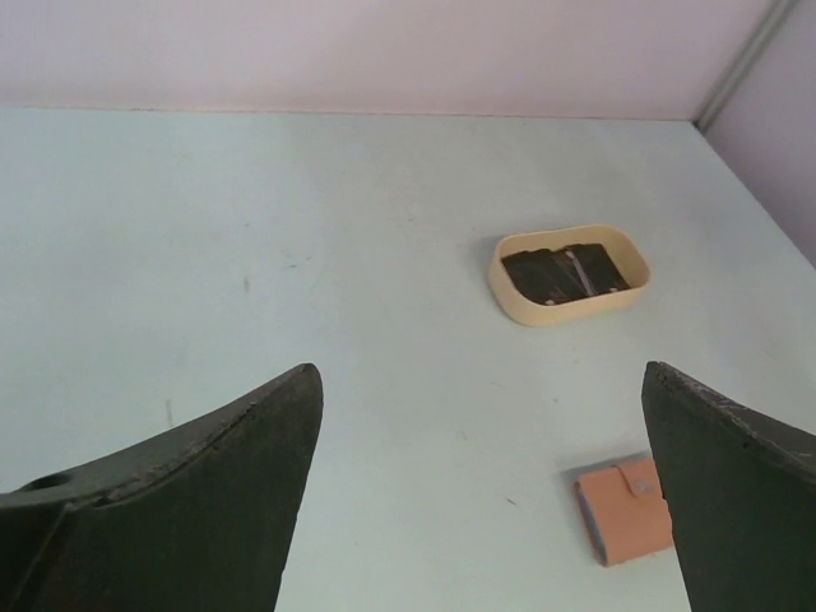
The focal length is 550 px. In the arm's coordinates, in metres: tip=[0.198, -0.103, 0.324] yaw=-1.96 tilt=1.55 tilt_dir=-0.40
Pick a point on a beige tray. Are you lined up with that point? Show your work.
Beige tray: pixel (534, 315)
Going straight down, the gripper lands at: (361, 599)
Offset right in the picture ≈ 0.140 m
Offset up in the picture ≈ 0.266 m
Picture right, in the arm's axes = (cos(yaw), sin(yaw)) = (cos(-1.96), sin(-1.96)) = (-0.379, -0.925)
Picture up, in the arm's axes = (-sin(yaw), cos(yaw)) = (0.925, -0.379)
Move = offset right × picture right + offset up × picture up = 0.140 × (-0.379, -0.925) + 0.266 × (0.925, -0.379) = (0.193, -0.230) m
Target = tip + move = (0.198, -0.103) + (0.193, -0.230) = (0.391, -0.333) m
Distance to move = √(0.193² + (-0.230)²) = 0.300 m
Lined up (within 0.02 m)? 0.300 ≥ 0.02, so no
